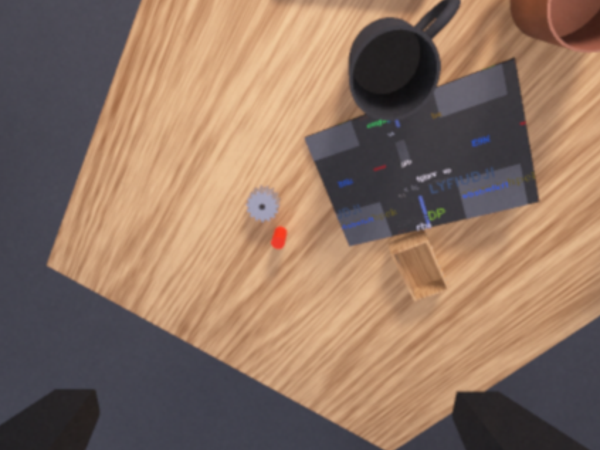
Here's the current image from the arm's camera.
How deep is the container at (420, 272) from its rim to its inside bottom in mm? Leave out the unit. 25
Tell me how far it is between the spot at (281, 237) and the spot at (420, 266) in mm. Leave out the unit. 191
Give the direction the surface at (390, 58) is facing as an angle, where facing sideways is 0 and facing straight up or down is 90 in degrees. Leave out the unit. 90
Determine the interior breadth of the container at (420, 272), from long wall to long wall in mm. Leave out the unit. 41
